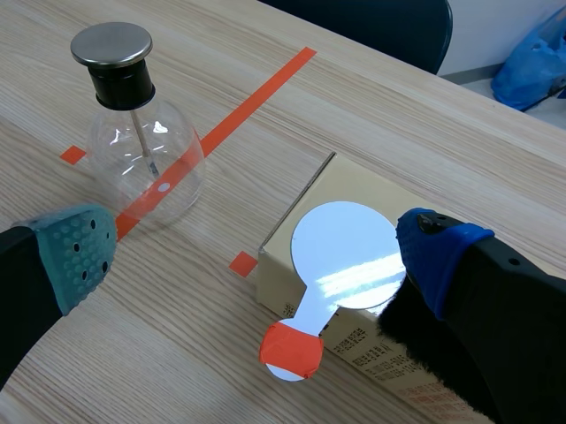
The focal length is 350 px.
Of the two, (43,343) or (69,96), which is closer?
(43,343)

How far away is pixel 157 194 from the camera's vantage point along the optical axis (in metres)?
0.289

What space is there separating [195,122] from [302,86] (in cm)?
14.9

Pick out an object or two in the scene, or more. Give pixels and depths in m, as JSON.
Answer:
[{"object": "red-taped handle", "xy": [292, 349], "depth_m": 0.175}]

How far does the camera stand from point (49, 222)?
0.276 feet

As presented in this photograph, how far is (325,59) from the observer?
0.489 m

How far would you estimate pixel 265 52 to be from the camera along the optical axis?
1.591 ft

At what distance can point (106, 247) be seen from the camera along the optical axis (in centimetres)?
10.4

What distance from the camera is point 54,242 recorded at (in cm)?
8.4

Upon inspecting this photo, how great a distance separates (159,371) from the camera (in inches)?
10.13

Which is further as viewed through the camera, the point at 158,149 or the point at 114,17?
the point at 114,17

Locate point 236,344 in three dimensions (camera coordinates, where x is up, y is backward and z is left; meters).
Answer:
(-0.107, -0.273, 0.041)

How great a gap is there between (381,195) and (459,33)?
1492 millimetres

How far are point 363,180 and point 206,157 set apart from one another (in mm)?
198

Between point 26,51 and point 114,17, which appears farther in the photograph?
point 114,17

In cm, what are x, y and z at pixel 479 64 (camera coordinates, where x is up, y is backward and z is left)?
(68.2, -159.3, -89.4)

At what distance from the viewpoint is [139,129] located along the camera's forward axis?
9.88 inches

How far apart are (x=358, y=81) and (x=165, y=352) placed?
0.397 m
